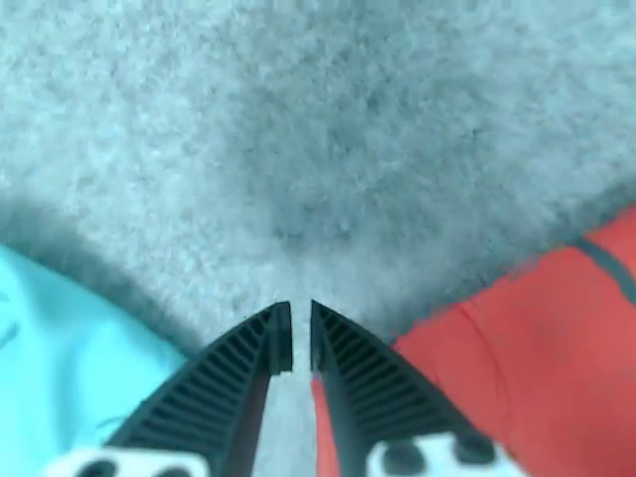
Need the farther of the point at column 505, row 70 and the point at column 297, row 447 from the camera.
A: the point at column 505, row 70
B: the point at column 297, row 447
B
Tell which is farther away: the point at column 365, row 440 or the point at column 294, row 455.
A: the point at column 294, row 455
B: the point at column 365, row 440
A
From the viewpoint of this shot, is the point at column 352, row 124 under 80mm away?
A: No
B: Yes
A
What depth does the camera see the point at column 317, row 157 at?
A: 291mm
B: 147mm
B
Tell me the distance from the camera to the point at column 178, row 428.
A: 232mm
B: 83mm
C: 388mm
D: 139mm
B
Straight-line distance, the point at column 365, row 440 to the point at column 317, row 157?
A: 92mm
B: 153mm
A
